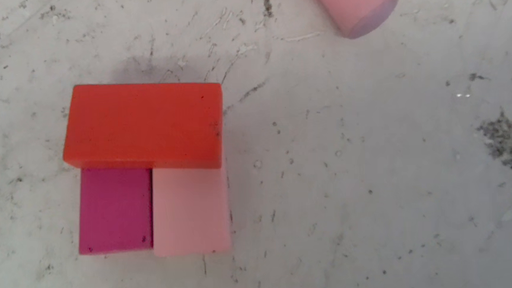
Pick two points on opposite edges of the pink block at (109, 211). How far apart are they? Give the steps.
Actual size ~ 2.9 cm
Edge pixels: (80, 211), (150, 211)
Apparent size = 150 - 80 = 70 px
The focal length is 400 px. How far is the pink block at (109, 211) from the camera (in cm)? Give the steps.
Depth = focal length * actual size / apparent size = 400 * 2.9 / 70 = 16.6 cm
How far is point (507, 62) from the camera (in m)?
0.177
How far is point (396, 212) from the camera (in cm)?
16.3
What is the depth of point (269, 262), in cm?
16.2
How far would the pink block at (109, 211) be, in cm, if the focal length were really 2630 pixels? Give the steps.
Depth = focal length * actual size / apparent size = 2630 * 2.9 / 70 = 109.0 cm
